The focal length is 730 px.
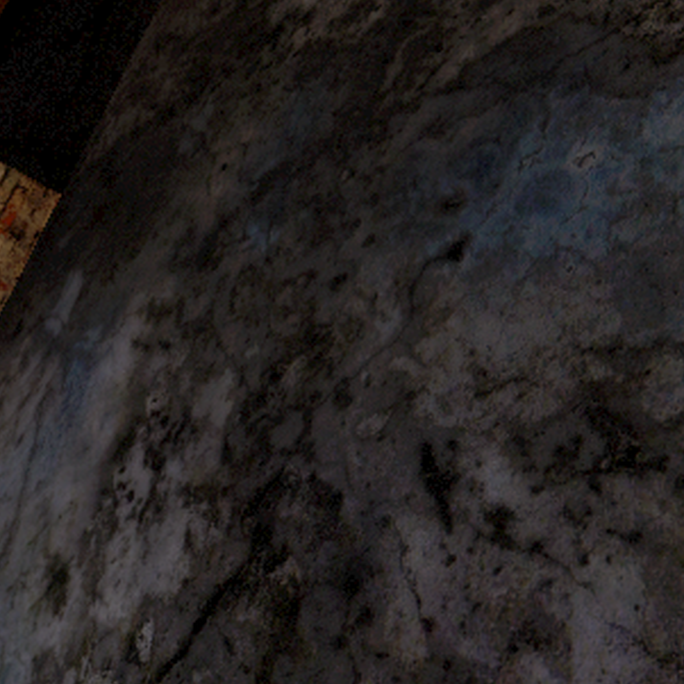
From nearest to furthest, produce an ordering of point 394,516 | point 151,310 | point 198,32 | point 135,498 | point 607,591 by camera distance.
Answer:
point 607,591 → point 394,516 → point 135,498 → point 151,310 → point 198,32

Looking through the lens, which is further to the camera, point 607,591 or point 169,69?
point 169,69

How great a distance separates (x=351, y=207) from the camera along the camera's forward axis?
242 cm

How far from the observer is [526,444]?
1.70 metres

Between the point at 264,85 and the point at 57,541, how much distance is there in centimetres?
214

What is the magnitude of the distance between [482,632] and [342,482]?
1.72 ft

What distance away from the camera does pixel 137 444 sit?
110 inches

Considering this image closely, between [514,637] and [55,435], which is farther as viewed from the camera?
[55,435]

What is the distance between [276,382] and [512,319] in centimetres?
83

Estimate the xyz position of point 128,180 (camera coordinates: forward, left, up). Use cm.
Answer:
(396, 123, 93)

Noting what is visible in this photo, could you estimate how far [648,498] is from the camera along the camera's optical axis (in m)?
1.49

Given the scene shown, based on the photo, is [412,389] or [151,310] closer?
[412,389]

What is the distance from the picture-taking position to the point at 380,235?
2.27m

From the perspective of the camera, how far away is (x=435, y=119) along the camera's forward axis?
2.29m

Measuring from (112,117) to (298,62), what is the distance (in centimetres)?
213

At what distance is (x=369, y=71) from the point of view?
104 inches

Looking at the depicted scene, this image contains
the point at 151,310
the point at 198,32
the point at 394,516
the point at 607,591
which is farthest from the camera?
the point at 198,32

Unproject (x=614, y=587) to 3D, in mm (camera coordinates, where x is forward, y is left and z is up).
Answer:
(1485, -473, -417)

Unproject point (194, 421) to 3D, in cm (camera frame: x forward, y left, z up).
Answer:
(260, 53, -26)

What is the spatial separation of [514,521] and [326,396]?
2.27 ft

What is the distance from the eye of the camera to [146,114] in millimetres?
4194

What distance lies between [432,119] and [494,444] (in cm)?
108

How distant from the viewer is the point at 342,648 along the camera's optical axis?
1845 mm
